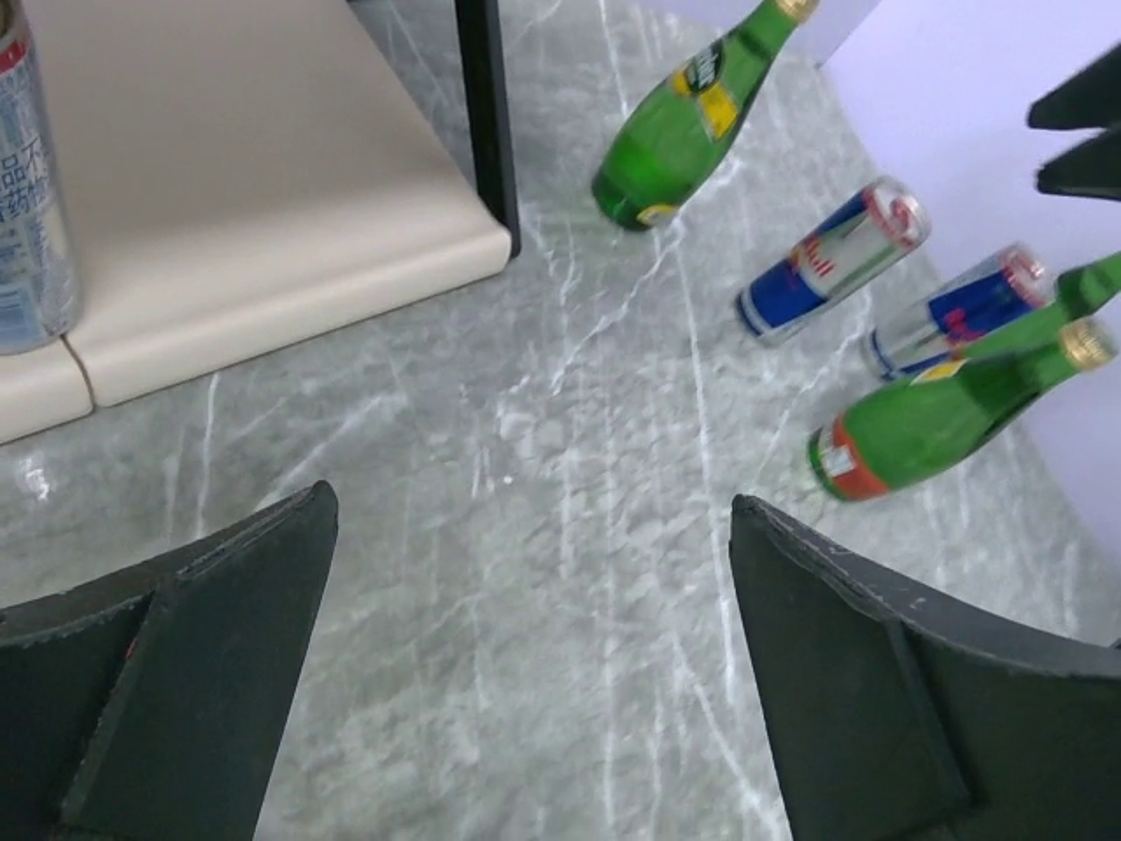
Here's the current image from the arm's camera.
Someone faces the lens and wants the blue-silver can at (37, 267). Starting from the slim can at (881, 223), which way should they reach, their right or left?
Right
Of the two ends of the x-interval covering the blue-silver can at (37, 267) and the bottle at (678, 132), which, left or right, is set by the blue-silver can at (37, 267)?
Left
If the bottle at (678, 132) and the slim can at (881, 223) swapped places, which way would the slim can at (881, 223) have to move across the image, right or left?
Left
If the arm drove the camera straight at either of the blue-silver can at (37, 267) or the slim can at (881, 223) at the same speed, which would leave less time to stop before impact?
The blue-silver can
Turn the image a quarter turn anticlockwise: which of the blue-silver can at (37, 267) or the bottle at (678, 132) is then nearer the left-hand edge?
The bottle
